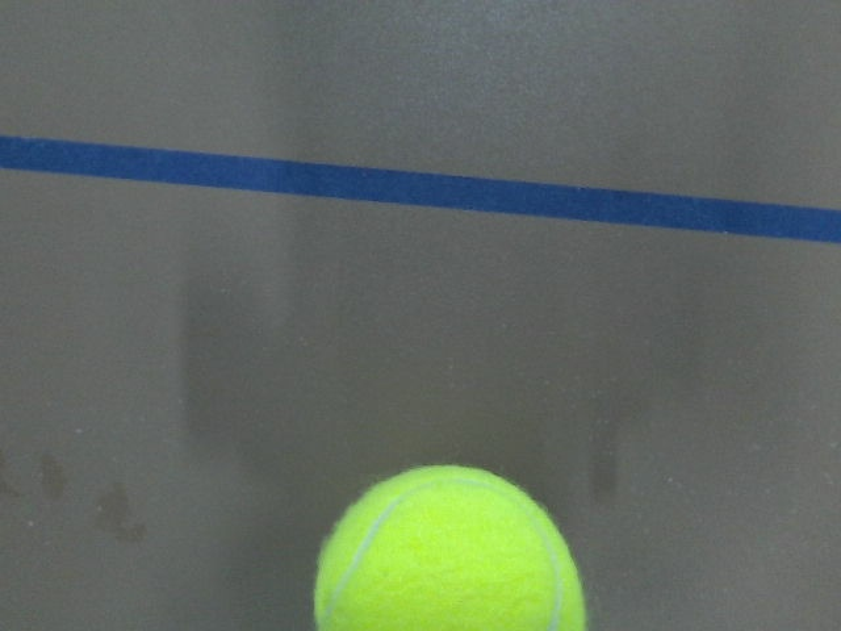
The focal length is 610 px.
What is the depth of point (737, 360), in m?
0.191
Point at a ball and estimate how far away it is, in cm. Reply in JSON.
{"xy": [444, 548], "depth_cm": 13.8}
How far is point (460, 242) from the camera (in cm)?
18.9
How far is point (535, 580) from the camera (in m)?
0.137
